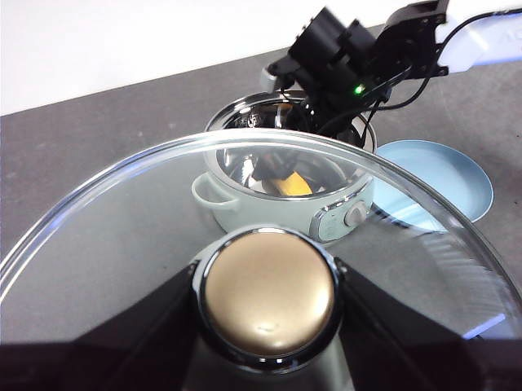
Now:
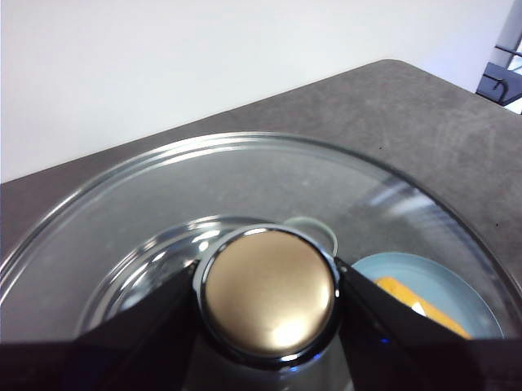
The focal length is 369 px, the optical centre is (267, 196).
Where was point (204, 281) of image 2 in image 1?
moved
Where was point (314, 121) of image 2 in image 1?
hidden
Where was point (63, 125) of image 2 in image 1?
[181, 40]
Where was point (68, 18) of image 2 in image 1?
out of view
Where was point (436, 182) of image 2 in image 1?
[475, 103]
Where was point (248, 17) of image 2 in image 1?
out of view
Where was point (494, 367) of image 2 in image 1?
on the gripper
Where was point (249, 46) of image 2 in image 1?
out of view
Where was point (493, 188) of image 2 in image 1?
out of view
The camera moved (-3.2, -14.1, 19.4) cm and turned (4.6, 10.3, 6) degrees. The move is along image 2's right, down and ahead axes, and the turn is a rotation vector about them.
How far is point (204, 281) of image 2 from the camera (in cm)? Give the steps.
Same point in image 1: it moved, so can't triangulate
Depth by eye ≈ 10.6 cm
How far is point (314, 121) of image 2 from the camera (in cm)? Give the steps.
Same point in image 1: hidden, so can't triangulate
Depth by eye ≈ 79.6 cm
